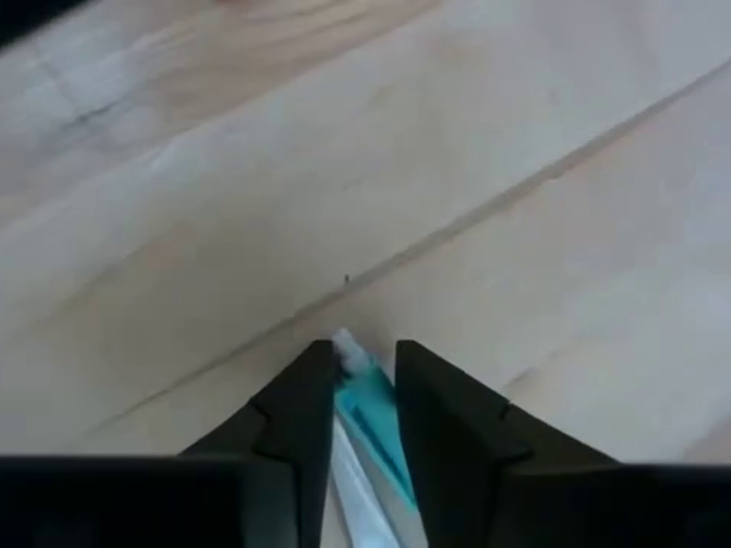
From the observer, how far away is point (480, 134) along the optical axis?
11.1 cm

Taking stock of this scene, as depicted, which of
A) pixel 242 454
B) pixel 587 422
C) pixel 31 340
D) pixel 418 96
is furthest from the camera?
pixel 587 422

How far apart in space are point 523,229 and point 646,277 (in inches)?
1.59

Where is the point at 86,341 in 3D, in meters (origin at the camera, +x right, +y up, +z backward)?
(-0.052, -0.013, -0.088)

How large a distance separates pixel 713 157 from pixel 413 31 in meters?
0.09

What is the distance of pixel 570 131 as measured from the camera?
0.391 feet

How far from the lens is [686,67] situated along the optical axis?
12.8 cm

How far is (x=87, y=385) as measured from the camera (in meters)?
0.09

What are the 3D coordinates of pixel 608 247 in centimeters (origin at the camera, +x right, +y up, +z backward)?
(6.0, 0.7, -12.8)

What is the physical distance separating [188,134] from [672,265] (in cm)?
12.5

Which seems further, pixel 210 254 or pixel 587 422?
pixel 587 422

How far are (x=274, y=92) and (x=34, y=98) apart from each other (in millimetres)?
43

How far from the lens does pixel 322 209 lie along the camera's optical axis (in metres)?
0.10

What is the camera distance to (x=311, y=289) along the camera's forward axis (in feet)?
0.34

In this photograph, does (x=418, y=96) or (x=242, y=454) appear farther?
(x=418, y=96)

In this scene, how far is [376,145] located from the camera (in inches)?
4.07

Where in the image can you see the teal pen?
(367, 426)

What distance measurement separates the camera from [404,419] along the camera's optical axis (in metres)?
0.10
